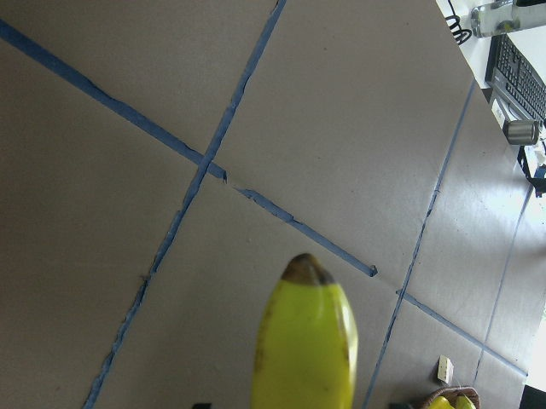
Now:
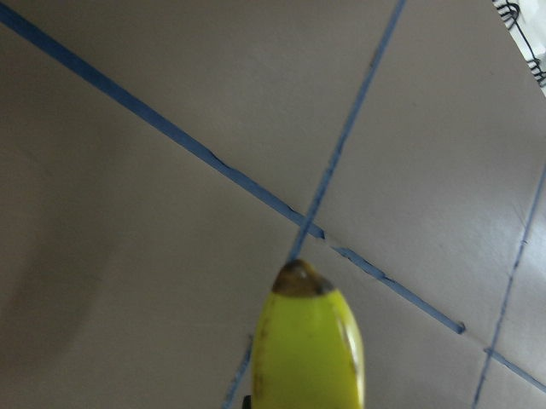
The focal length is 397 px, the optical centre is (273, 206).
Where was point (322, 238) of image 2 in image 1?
[224, 178]
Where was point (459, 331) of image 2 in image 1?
[371, 274]
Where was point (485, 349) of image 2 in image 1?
[397, 291]
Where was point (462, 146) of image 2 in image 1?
[376, 93]
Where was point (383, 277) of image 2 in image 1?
[292, 220]
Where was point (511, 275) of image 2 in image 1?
[424, 222]
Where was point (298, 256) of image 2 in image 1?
[197, 196]
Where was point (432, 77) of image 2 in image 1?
[343, 19]
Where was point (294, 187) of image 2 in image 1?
[191, 124]
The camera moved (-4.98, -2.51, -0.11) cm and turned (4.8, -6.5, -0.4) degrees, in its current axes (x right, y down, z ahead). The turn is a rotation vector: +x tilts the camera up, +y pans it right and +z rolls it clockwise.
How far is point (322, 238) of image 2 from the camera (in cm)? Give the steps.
Same point in image 1: (224, 178)
Lens distortion: small
Corrected for the turn = (224, 178) rotated by (-4.8, 6.5, 0.4) degrees = (269, 211)
Disparity in x = 269 − 322 = -53 px
Pixels from centre = 269 − 273 = -4 px
Depth = (focal length × move right − pixels from centre × move ahead) ÷ disparity = (397 × (-4.98) − (-4) × (-0.11)) ÷ (-53) = (-1977.06 − 0.44) ÷ (-53) = -1977.5 ÷ (-53) = 37.3 cm
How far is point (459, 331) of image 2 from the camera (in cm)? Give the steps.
Same point in image 1: (371, 274)
Lens distortion: small
Corrected for the turn = (371, 274) rotated by (-4.8, 6.5, 0.4) degrees = (422, 313)
Disparity in x = 422 − 459 = -37 px
Pixels from centre = 422 − 273 = 149 px
Depth = (focal length × move right − pixels from centre × move ahead) ÷ disparity = (397 × (-4.98) − 149 × (-0.11)) ÷ (-37) = (-1977.06 − (-16.39)) ÷ (-37) = -1960.67 ÷ (-37) = 53.0 cm
